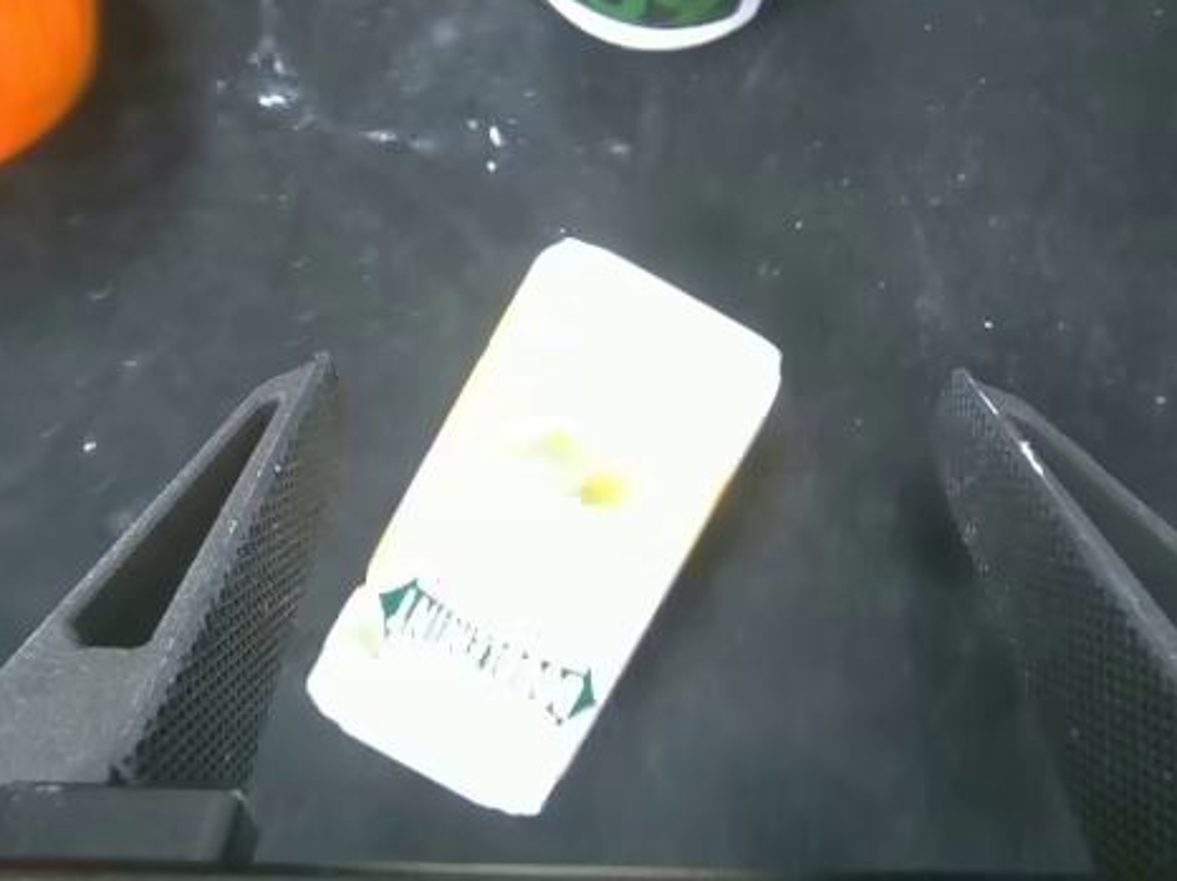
depth to the small yellow-white juice carton:
0.12 meters
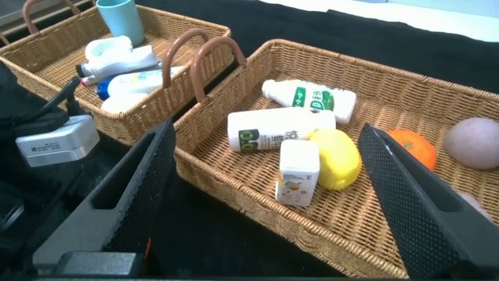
depth to the lemon:
0.30 meters
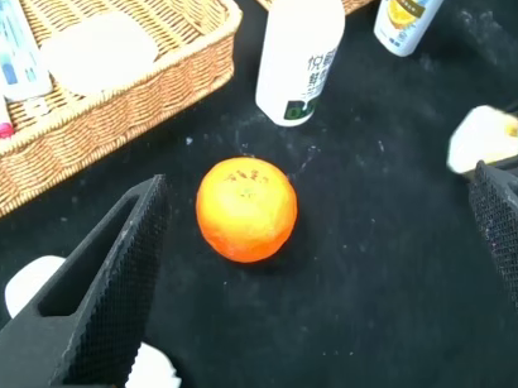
depth to the orange:
0.27 meters
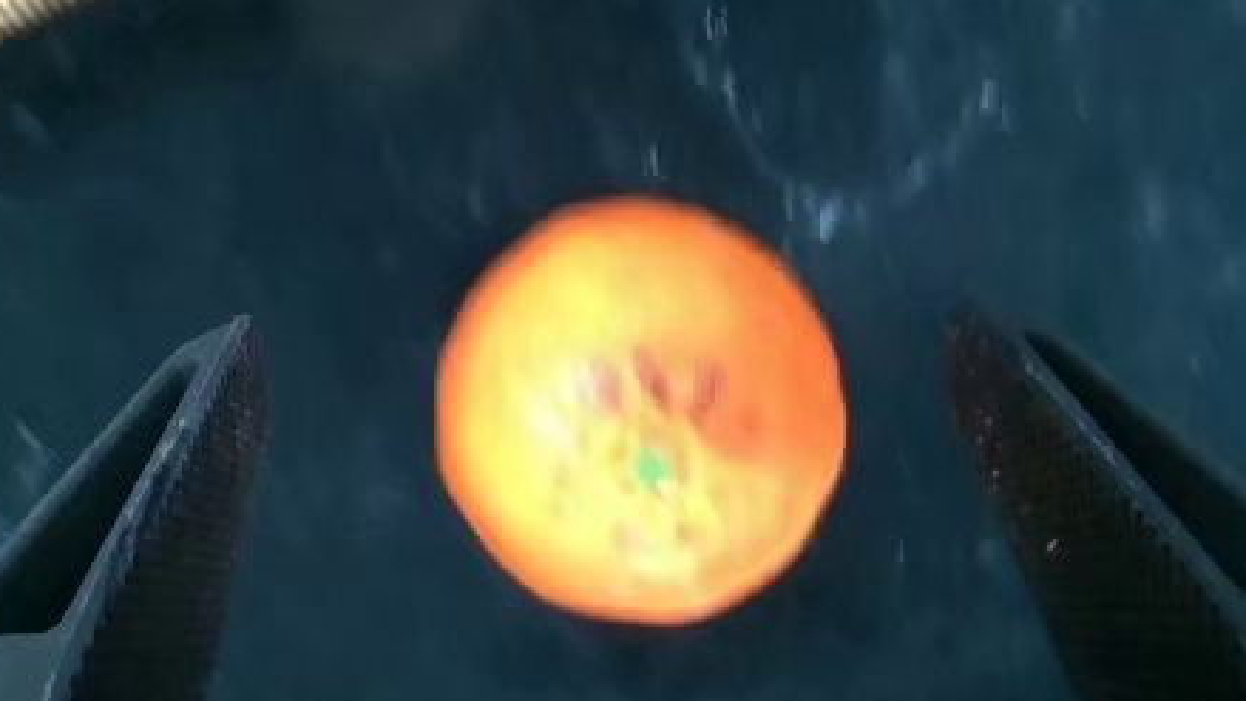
depth to the orange:
0.13 meters
